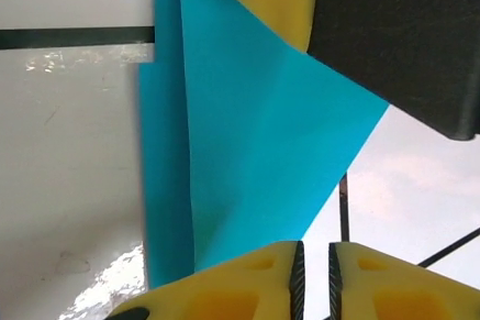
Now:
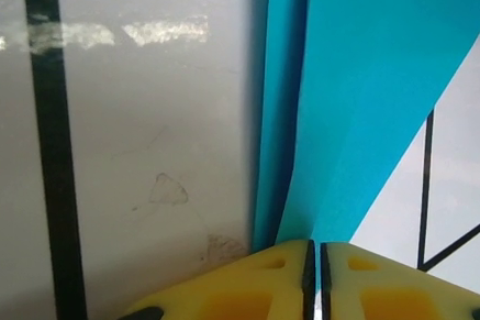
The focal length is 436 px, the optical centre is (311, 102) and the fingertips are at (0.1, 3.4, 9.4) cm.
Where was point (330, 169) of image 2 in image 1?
[228, 233]
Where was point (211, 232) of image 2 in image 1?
[113, 289]
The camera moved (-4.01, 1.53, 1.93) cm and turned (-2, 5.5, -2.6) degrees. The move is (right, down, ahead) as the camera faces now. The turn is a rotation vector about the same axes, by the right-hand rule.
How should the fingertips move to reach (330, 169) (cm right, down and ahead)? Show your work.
In image 1: (228, 233)
Lens distortion: small
With the camera's turn undone = (228, 233) rotated by (2, -5.5, 2.6) degrees = (179, 215)
Shift in x = 179 - 330 = -151 px
Pixels from centre = 179 - 311 = -132 px
Depth = (focal length * move right - pixels from centre * move ahead) / shift = (436 * (-4.01) - (-132) * 1.93) / (-151) = (-1748.36 - (-254.76)) / (-151) = -1493.6 / (-151) = 9.9 cm
Right of the camera = (x - centre x) * depth / focal length = (330 - 311) * 9.9 / 436 = 0.4 cm
Down from the camera = (y - centre y) * depth / focal length = (169 - 102) * 9.9 / 436 = 1.5 cm
From the fingertips = (right, down, depth) - fingertips = (0.4, 1.5, 9.9) - (0.1, 3.4, 9.4) = (0.3, -1.9, 0.5) cm
If I closed now, would that point be between the fingertips? maybe
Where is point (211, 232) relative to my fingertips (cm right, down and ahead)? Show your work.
In image 1: (113, 289)
Lens distortion: small
With the camera's turn undone = (113, 289) rotated by (2, -5.5, 2.6) degrees = (55, 270)
Shift in x = 55 - 211 = -156 px
Pixels from centre = 55 - 311 = -256 px
Depth = (focal length * move right - pixels from centre * move ahead) / shift = (436 * (-4.01) - (-256) * 1.93) / (-156) = (-1748.36 - (-494.08)) / (-156) = -1254.28 / (-156) = 8.0 cm
Right of the camera = (x - centre x) * depth / focal length = (211 - 311) * 8.0 / 436 = -1.8 cm
Down from the camera = (y - centre y) * depth / focal length = (232 - 102) * 8.0 / 436 = 2.4 cm
From the fingertips = (right, down, depth) - fingertips = (-1.8, 2.4, 8.0) - (0.1, 3.4, 9.4) = (-1.9, -1.0, -1.4) cm
If I closed now, would that point be between the fingertips? maybe
